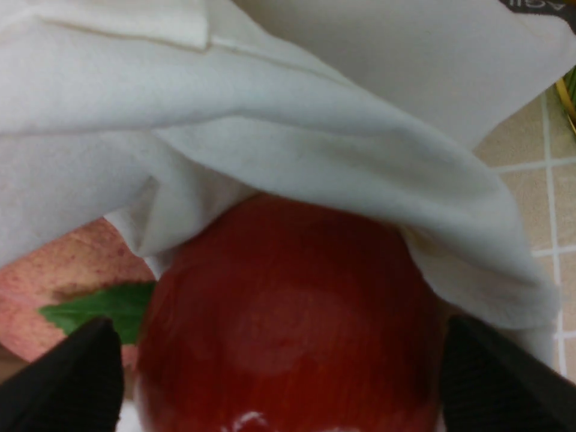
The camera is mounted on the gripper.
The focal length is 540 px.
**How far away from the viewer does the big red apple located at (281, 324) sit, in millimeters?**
Around 100 millimeters.

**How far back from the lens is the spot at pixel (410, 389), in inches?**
Around 4.2 inches.

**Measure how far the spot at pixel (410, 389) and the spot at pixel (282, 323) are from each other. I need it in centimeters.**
Around 2.9 centimeters.

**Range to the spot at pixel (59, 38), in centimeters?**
Around 8.9 centimeters.

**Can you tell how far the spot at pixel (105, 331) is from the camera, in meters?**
Around 0.106 meters.

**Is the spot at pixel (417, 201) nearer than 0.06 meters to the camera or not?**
No.

